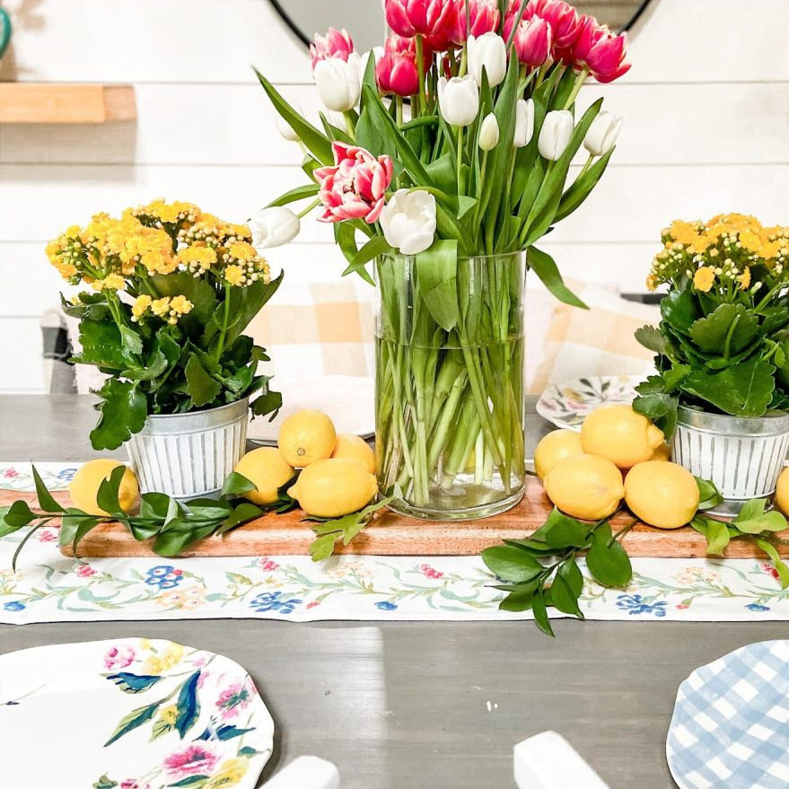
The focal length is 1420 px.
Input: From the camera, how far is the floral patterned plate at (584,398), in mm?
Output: ~1752 millimetres
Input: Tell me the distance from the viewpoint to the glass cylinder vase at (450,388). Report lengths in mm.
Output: ~1319 millimetres
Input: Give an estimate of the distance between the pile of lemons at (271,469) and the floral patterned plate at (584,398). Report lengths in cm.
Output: ~51.6 centimetres
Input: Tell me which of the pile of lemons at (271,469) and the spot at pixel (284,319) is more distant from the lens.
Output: the spot at pixel (284,319)
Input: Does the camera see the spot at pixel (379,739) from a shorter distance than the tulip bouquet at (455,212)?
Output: yes
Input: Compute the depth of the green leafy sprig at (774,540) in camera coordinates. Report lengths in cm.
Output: ~132.1 centimetres
